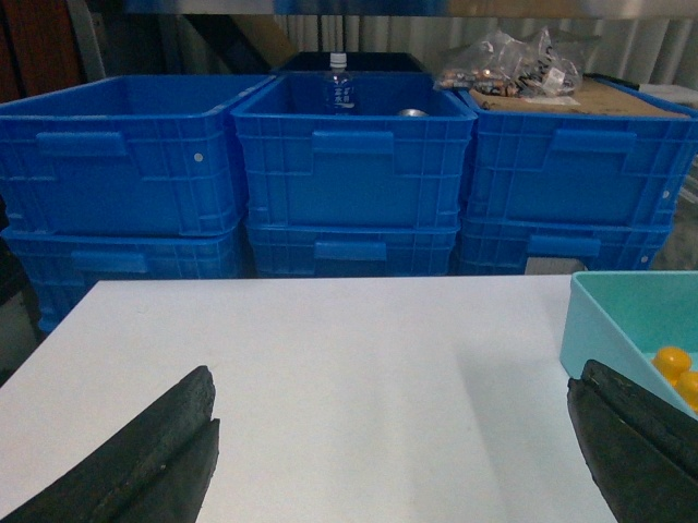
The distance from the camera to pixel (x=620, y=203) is 64.1 centimetres.
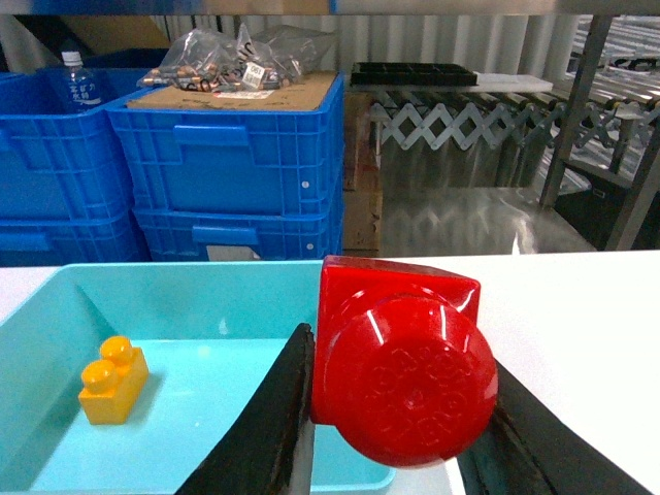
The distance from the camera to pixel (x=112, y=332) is 45.9 centimetres.
